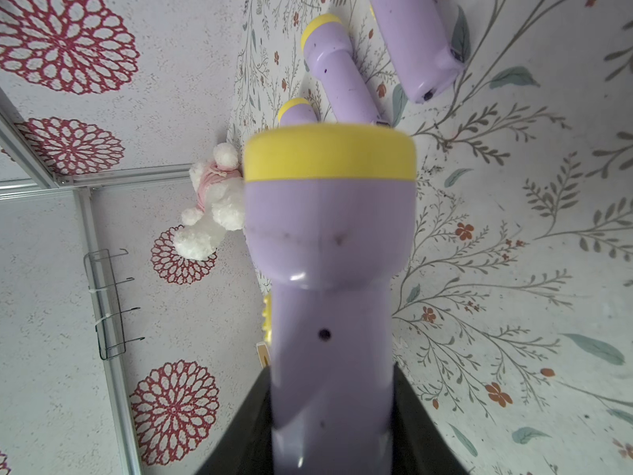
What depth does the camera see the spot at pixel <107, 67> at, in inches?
That's 20.3 in.
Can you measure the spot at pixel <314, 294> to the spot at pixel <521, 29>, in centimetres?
Estimated: 18.5 cm.
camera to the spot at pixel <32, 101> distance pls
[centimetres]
About 52.7 cm from the camera.
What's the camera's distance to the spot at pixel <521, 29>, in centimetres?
Its depth is about 14.1 cm.
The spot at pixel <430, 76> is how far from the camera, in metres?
It's roughly 0.165 m from the lens.
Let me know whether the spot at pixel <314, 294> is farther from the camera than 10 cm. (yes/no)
No.
